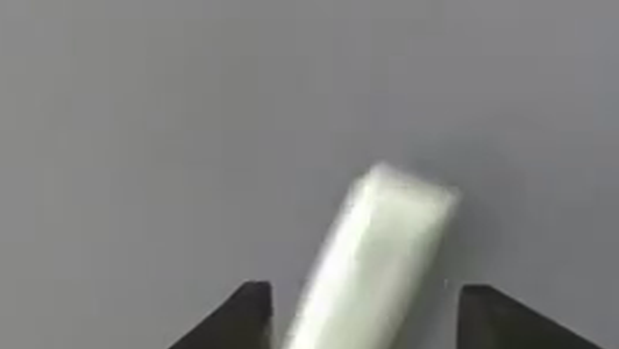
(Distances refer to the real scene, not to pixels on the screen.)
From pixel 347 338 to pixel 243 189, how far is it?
32mm

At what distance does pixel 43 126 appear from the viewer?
0.135 metres

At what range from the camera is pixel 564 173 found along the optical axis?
12.9 cm

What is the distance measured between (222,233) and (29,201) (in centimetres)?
3.6

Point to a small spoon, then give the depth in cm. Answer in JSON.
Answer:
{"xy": [343, 317], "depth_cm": 12.8}

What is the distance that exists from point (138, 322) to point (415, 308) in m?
0.051

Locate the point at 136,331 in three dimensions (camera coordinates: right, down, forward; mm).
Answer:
(-32, 29, 139)

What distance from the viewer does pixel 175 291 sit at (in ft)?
0.450

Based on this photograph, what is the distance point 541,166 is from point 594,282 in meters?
0.023

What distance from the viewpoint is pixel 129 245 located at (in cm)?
13.7

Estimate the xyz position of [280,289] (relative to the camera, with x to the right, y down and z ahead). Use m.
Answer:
(-0.005, 0.021, 0.136)

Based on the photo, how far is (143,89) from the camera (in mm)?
133

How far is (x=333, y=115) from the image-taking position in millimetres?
131

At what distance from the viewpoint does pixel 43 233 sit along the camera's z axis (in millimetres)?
138

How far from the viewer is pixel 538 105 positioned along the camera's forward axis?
12.8 centimetres
